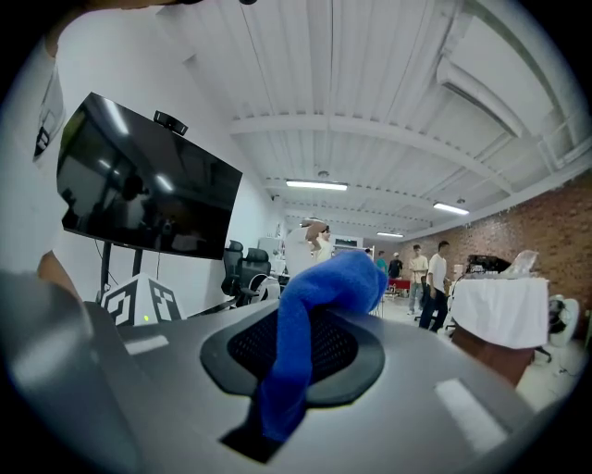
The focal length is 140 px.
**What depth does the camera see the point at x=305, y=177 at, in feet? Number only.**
10.2

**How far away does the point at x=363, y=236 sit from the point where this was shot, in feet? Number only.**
15.2

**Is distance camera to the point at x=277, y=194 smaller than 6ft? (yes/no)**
No

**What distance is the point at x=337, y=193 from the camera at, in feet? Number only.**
12.0

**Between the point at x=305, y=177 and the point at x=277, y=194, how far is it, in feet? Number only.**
4.5

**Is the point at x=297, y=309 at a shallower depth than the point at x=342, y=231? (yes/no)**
Yes

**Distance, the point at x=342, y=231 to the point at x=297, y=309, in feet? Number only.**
16.2

